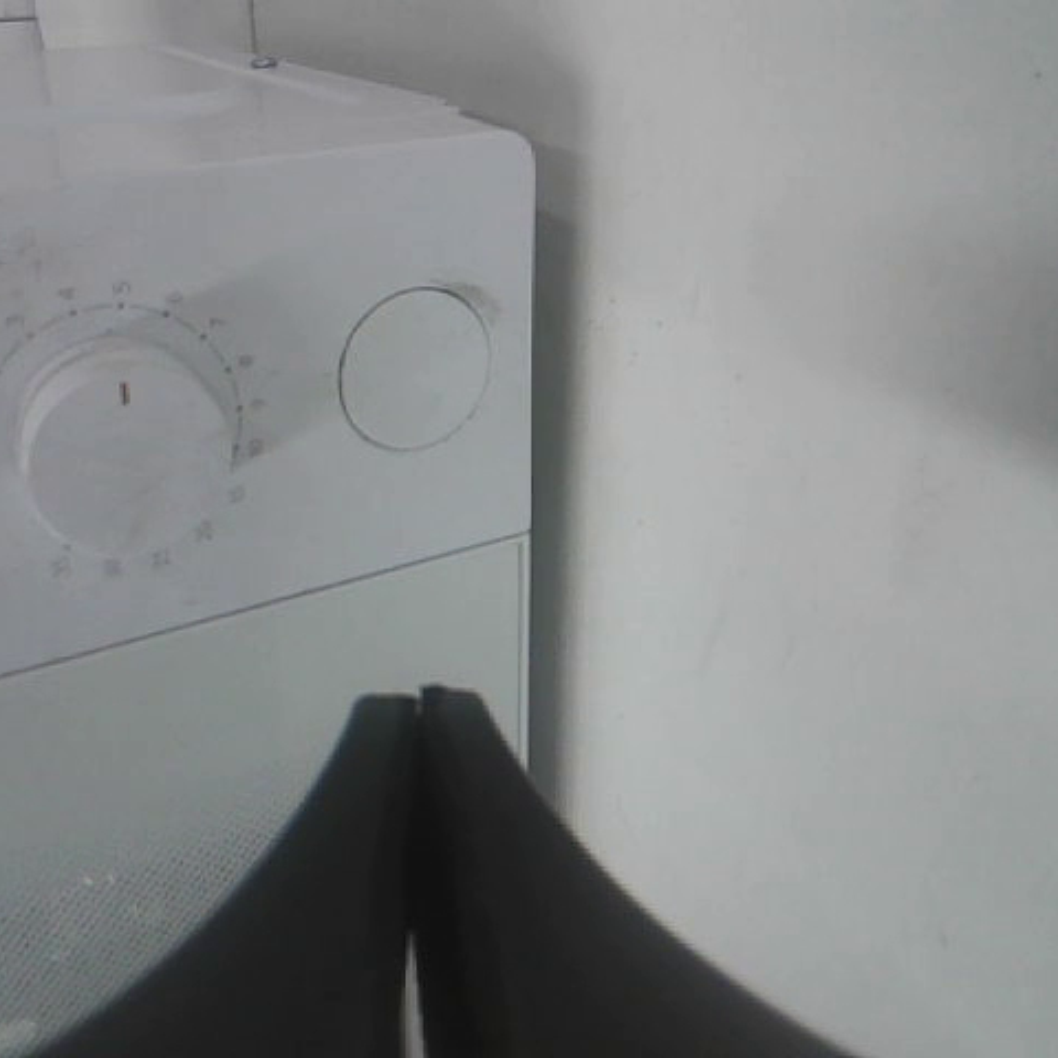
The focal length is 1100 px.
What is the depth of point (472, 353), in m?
0.237
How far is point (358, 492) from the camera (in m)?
0.239
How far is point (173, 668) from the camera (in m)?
0.237
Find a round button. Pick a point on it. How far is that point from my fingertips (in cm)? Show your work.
Where the fingertips would meet: pixel (413, 774), depth: about 12.0 cm
Round button: pixel (415, 373), depth: about 23.3 cm
Ahead = object depth - fingertip depth = 23.3 - 12.0 = 11.3 cm
Right of the fingertips: about 0.1 cm
Down from the fingertips: about -5.6 cm
Distance = sqrt(ahead^2 + right^2 + down^2) = sqrt(11.3^2 + 0.1^2 + (-5.6)^2) = 12.6 cm
